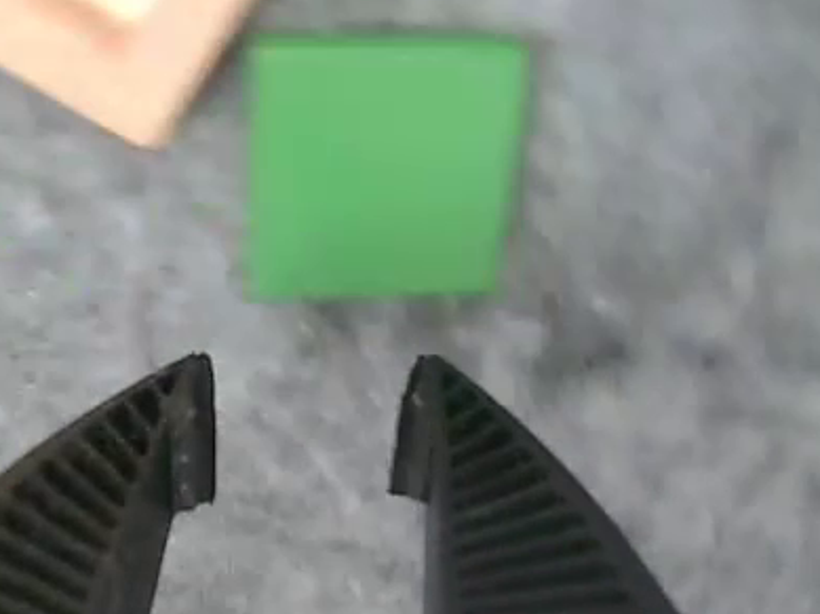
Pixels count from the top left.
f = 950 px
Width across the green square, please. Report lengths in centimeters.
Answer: Approximately 3.7cm
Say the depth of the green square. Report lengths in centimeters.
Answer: Approximately 12.6cm
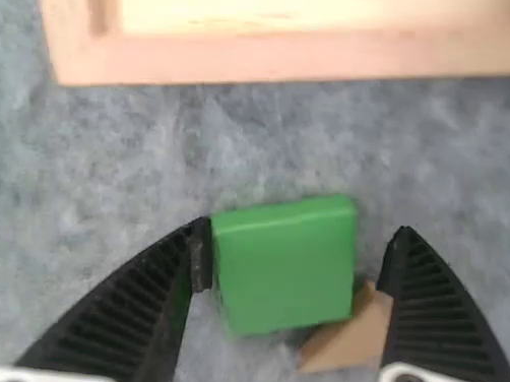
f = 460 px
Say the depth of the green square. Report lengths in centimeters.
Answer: Approximately 11.7cm
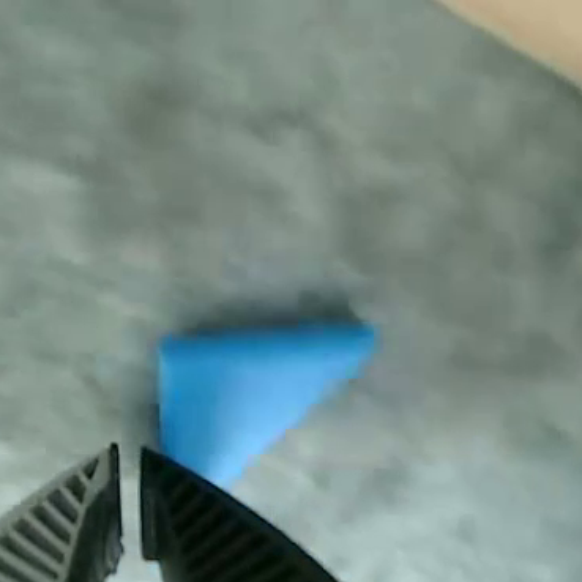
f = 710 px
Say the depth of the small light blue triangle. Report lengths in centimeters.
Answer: Approximately 11.6cm
